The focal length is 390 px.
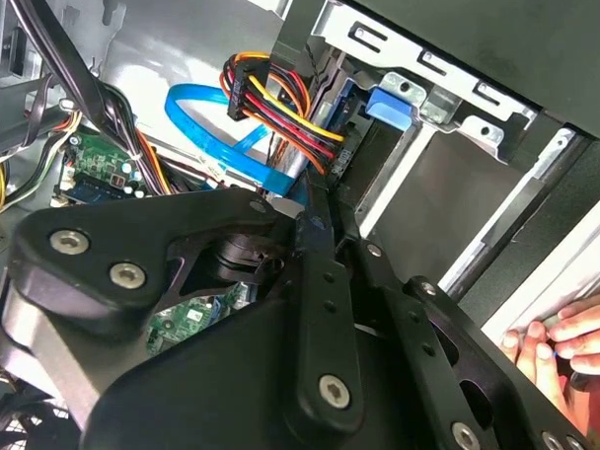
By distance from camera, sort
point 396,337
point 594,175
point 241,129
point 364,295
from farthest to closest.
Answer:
point 241,129
point 594,175
point 364,295
point 396,337

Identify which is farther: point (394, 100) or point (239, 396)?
point (394, 100)

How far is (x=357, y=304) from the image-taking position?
11.4cm

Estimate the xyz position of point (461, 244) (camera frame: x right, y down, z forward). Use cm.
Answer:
(7.3, 0.9, 17.6)

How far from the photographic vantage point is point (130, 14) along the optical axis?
26.9 centimetres

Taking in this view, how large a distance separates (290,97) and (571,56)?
119 mm

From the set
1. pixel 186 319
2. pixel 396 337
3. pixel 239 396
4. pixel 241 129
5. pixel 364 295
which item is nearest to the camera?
pixel 239 396

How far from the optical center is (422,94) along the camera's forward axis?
5.54 inches

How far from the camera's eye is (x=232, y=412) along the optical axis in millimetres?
61

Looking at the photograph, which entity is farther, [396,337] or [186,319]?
[186,319]

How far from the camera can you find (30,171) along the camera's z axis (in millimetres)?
315

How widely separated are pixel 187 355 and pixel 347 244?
0.080 meters

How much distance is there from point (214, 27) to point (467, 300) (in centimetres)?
24.2

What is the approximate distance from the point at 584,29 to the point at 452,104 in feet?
0.141

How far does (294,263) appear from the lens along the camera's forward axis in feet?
0.327

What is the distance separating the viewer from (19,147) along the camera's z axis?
0.750ft

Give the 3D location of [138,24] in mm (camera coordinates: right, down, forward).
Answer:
(-115, -143, 272)

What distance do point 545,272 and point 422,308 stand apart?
34.2cm

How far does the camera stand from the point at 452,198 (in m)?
0.220

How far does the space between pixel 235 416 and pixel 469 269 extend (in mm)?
133

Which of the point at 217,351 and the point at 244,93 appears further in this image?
the point at 244,93

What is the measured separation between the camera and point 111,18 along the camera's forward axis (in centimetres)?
21.8

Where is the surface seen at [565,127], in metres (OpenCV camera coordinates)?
(0.094, -0.034, 0.138)
